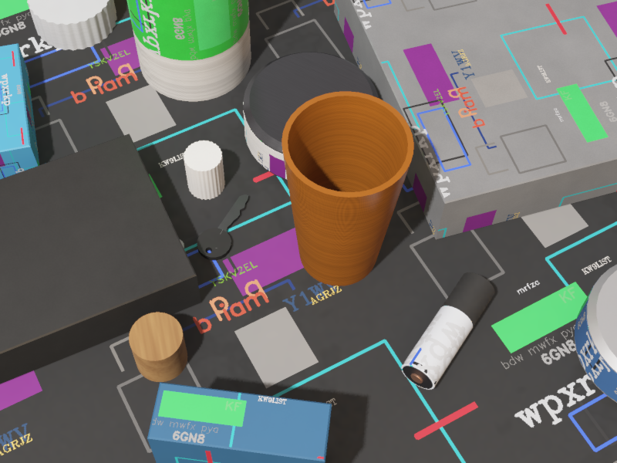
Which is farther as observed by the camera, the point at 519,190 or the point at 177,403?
the point at 519,190

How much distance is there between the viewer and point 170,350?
19.80 inches

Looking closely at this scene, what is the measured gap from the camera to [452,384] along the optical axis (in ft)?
1.727

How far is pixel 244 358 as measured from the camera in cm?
53.3

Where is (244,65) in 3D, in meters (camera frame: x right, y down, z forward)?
(-0.042, -0.111, 0.632)

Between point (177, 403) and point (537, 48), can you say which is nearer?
point (177, 403)

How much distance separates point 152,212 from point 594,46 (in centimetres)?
29.9

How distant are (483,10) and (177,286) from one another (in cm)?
27.5

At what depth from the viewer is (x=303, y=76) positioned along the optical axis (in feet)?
1.956

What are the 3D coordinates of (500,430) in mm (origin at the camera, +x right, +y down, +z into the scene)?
(104, 108, 513)

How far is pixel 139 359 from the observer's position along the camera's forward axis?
0.505 meters

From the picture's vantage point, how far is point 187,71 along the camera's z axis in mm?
604

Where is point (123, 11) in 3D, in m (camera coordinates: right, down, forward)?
(-0.131, -0.155, 0.671)

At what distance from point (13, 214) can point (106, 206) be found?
0.173 ft

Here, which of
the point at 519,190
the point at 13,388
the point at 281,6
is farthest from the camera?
the point at 281,6

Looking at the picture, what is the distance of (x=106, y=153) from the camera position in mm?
564

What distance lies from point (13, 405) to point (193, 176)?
0.546ft

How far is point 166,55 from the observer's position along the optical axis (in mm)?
595

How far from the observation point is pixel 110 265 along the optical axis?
52.4cm

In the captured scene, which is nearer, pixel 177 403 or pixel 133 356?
pixel 177 403

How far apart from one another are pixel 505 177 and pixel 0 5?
14.85 inches

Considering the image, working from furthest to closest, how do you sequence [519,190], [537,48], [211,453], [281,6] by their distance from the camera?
1. [281,6]
2. [537,48]
3. [519,190]
4. [211,453]

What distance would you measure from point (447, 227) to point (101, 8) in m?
0.277
